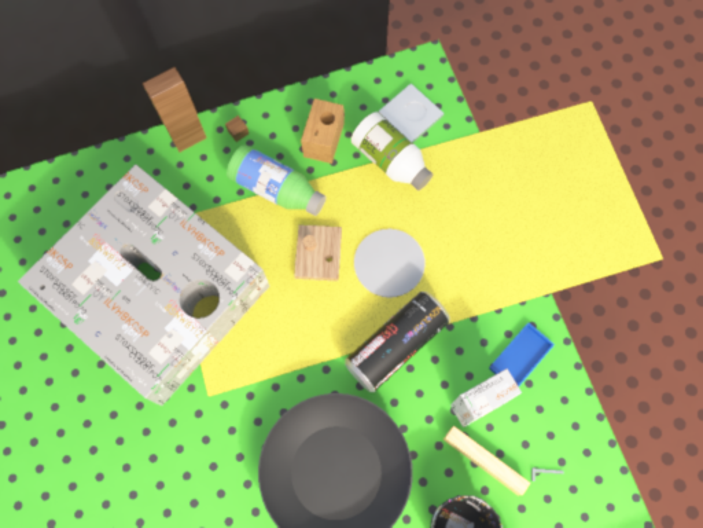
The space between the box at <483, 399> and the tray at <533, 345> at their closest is 0.4 inches.
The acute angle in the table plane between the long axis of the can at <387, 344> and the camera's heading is 49 deg.
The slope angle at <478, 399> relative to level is 0 deg.
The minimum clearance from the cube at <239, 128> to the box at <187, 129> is 1.2 inches.
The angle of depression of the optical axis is 73 deg.
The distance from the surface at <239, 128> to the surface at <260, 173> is 3.6 inches.
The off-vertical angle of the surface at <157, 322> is 90 deg.
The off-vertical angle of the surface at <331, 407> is 39 deg.
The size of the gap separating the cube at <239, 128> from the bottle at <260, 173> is 1.1 inches.
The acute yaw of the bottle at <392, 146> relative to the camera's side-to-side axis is 45 deg.
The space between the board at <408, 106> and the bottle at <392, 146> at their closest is 0.6 inches.
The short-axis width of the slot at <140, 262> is 0.8 inches.
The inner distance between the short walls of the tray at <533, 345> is 2.8 inches.
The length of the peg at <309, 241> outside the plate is 0.6 inches.
